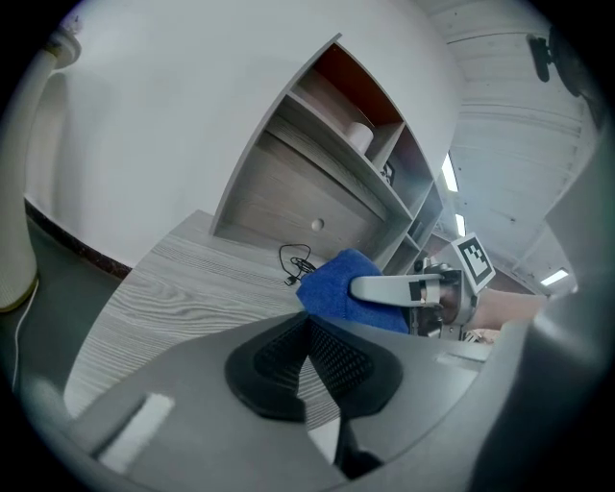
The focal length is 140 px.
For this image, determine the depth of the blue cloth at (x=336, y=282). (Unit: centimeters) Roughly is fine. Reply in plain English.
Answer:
Along the camera's viewing axis, the blue cloth at (x=336, y=282) is 16 cm out.
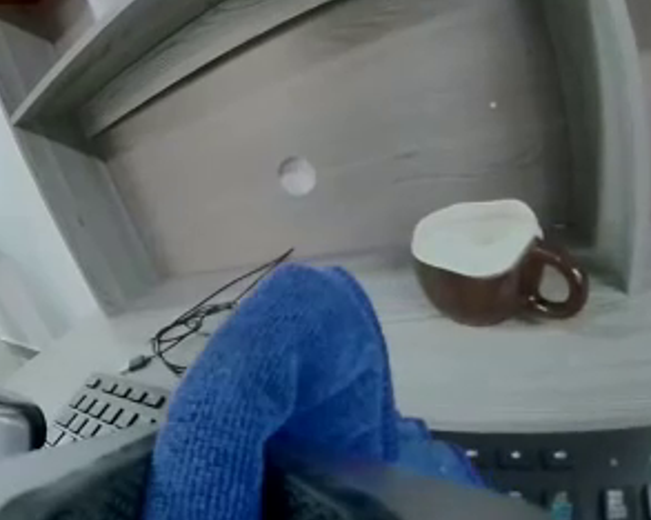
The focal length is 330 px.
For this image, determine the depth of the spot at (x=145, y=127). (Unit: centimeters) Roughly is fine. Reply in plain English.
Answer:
Along the camera's viewing axis, the spot at (x=145, y=127) is 42 cm out.
